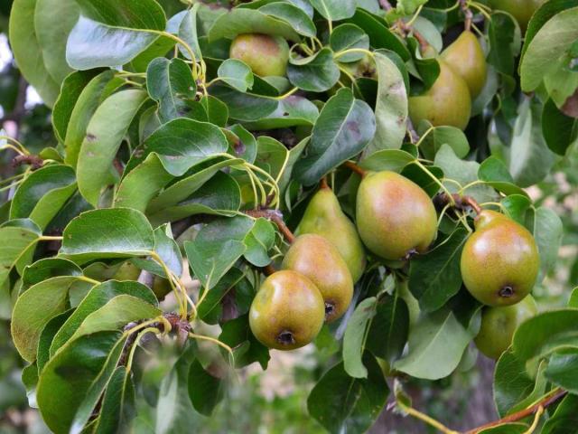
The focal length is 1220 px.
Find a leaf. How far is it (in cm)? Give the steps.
Location: (105, 141)
Edges: (82, 194), (128, 89)
Size in the image = sqrt((128 - 82)**2 + (194 - 89)**2) = 115 px
Real size ~ 8.9 cm
Distance from the camera = focal length * real size / size in the image = 1220 * 8.9 / 115 = 94.4 cm
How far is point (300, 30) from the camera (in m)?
1.002
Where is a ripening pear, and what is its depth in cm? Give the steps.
Location: (334, 229)
Edges: (312, 198), (362, 273)
Size in the image = sqrt((362 - 312)**2 + (273 - 198)**2) = 90 px
Real size ~ 7.2 cm
Distance from the camera = focal length * real size / size in the image = 1220 * 7.2 / 90 = 97.6 cm
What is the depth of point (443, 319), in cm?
99.8
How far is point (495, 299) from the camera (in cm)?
93.4
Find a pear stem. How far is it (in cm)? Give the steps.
Location: (275, 220)
Edges: (247, 210), (294, 236)
Size in the image = sqrt((294 - 247)**2 + (236 - 210)**2) = 54 px
Real size ~ 4.2 cm
Distance from the camera = focal length * real size / size in the image = 1220 * 4.2 / 54 = 94.9 cm
